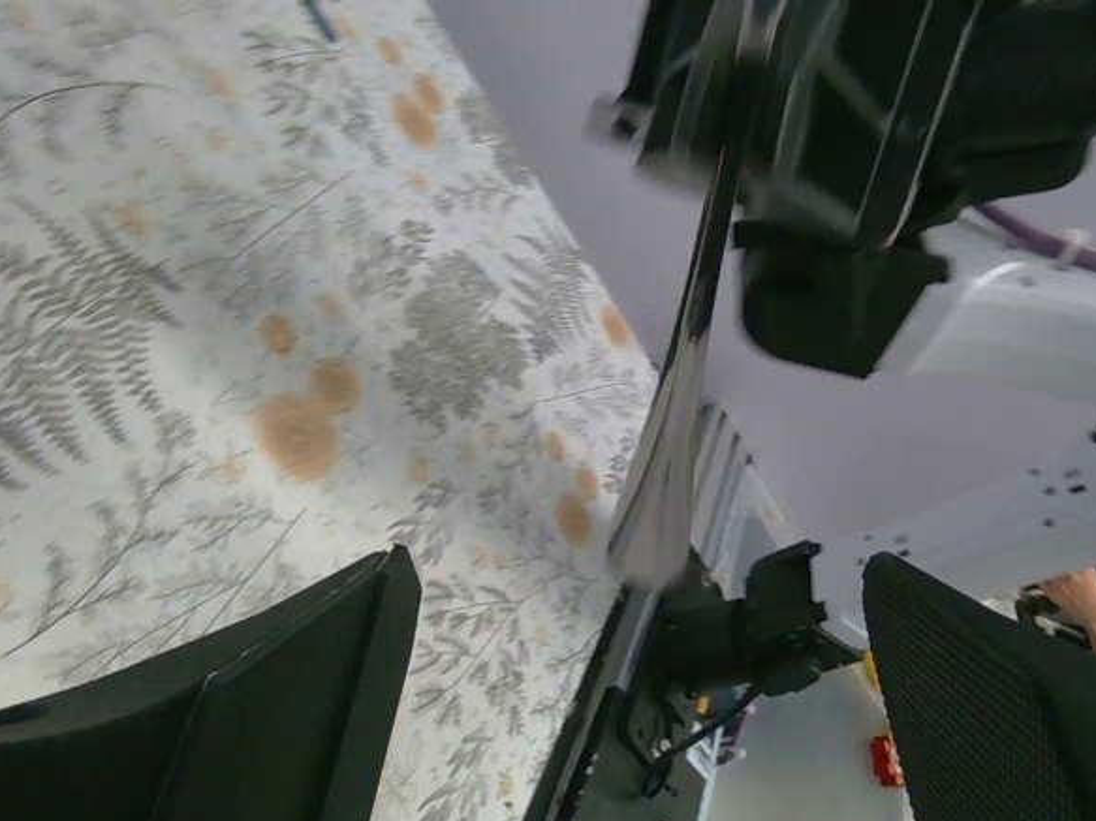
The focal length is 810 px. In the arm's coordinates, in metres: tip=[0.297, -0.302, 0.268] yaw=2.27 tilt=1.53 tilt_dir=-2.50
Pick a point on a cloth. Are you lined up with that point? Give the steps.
Cloth: pixel (239, 346)
Where the gripper would land, going straight down: (29, 770)
Gap right in the image ≈ 0.010 m
Gap up in the image ≈ 0.201 m
Image right, in the arm's axes = (cos(yaw), sin(yaw)) = (cos(2.27), sin(2.27)) = (-0.644, 0.765)
Image up, in the arm's axes = (-sin(yaw), cos(yaw)) = (-0.765, -0.644)
Move = gap right * image right + gap up * image up = 0.010 * (-0.644, 0.765) + 0.201 * (-0.765, -0.644) = (-0.160, -0.122) m
Target = tip + move = (0.297, -0.302) + (-0.160, -0.122) = (0.137, -0.424) m
Distance to move = sqrt((-0.160)^2 + (-0.122)^2) = 0.201 m
Lined up (within 0.02 m)? 0.201 >= 0.02, so no
